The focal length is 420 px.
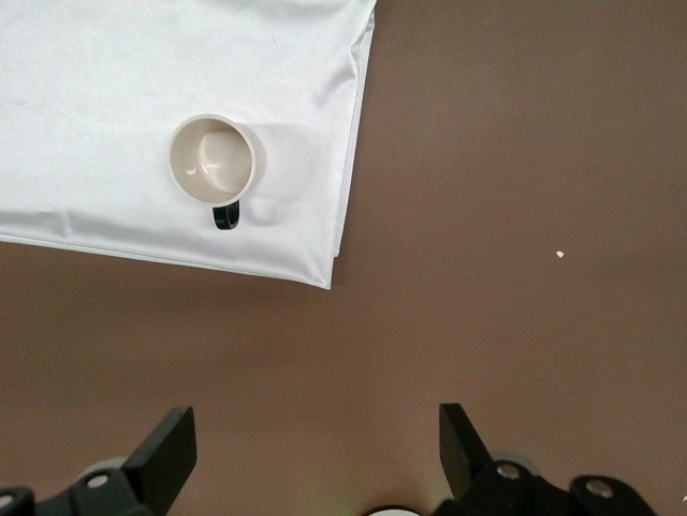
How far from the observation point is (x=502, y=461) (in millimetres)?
110

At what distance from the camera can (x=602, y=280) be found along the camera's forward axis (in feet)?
1.814

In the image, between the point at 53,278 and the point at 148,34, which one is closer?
the point at 148,34

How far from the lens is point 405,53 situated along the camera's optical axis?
48.6 cm

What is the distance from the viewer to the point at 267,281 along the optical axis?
1.828 ft

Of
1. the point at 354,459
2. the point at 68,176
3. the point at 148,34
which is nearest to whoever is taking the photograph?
the point at 148,34

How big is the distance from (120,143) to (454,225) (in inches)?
17.04

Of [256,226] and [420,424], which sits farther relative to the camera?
[420,424]

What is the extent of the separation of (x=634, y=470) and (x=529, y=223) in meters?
0.429

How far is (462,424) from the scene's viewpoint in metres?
0.130

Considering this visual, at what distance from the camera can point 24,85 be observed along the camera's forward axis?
49.7cm

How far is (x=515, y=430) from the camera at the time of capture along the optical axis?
61.3cm

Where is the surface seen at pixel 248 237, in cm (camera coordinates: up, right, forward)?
(2.9, -12.5, 53.4)

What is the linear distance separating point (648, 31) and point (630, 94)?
0.222 ft

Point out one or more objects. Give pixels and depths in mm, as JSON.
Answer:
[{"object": "white mug", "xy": [212, 160], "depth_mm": 516}, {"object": "small white crumb", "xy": [559, 253], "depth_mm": 544}, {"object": "white satin cloth", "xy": [98, 109], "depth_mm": 503}]

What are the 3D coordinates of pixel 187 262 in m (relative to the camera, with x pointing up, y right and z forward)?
(-0.004, -0.208, 0.544)

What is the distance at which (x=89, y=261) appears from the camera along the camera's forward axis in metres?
0.551

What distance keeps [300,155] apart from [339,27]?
150mm
